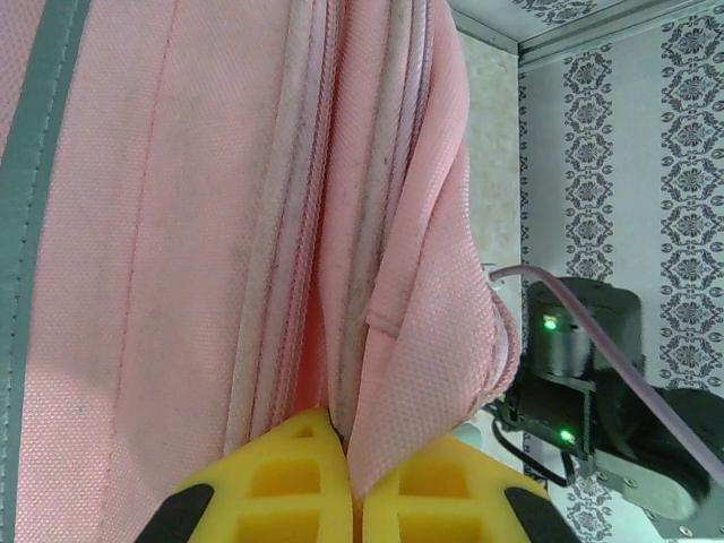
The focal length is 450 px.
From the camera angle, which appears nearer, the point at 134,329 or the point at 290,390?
the point at 290,390

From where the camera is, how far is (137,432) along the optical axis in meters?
0.107

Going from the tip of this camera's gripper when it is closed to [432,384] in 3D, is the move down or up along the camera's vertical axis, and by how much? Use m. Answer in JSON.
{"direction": "up", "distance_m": 0.018}

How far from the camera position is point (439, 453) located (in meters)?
0.073

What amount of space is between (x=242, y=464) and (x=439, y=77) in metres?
0.074

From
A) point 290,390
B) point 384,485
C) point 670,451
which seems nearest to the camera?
point 384,485

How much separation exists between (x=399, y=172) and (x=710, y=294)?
2.258 ft

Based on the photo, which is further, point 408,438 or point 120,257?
point 120,257

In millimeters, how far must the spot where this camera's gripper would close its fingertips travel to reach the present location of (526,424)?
285

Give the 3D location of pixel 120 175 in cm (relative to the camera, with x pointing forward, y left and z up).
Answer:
(10.4, 5.5, 2.3)

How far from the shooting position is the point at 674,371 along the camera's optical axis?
0.621 metres

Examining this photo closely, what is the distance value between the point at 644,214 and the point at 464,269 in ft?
2.292

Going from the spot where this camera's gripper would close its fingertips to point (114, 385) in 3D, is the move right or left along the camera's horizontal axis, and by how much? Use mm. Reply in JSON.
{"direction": "left", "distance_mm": 60}

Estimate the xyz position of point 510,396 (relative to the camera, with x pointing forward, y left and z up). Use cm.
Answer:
(34.6, -12.2, -9.5)

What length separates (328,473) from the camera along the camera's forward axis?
0.068m

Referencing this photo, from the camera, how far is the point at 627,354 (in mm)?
281

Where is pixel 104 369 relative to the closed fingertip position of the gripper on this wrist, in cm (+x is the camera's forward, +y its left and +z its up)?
(1.4, 6.2, 1.1)

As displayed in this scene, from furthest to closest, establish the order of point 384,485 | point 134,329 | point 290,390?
1. point 134,329
2. point 290,390
3. point 384,485

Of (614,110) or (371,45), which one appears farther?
(614,110)

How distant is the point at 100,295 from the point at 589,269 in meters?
0.735

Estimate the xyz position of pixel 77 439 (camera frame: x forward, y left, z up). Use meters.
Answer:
(0.108, 0.068, -0.040)

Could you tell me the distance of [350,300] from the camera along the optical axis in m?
0.081

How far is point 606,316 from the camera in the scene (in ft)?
0.901

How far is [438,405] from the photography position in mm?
67

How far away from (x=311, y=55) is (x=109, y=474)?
10.7cm

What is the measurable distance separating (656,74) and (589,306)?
1.719 ft

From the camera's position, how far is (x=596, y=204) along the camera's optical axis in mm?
684
